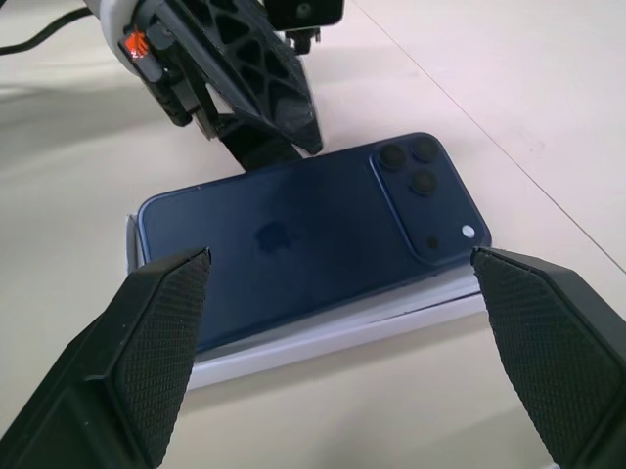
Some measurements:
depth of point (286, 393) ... 0.161 metres
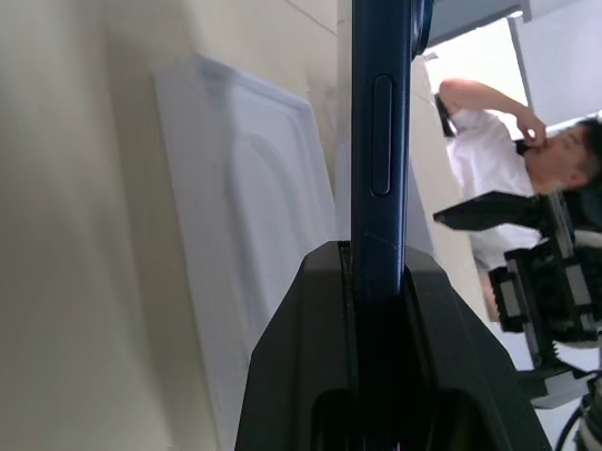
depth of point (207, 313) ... 0.160 metres
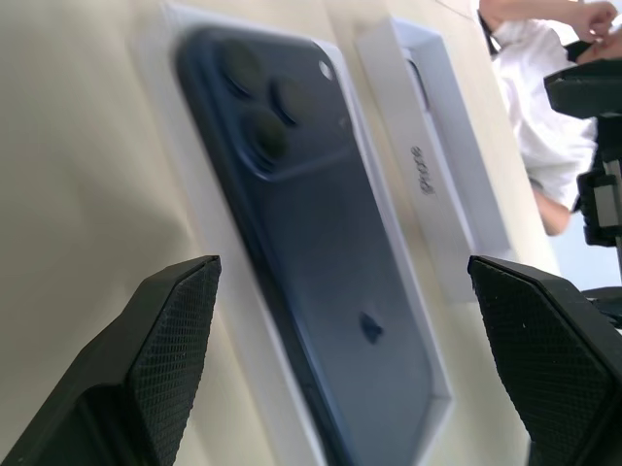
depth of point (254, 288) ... 0.113 metres
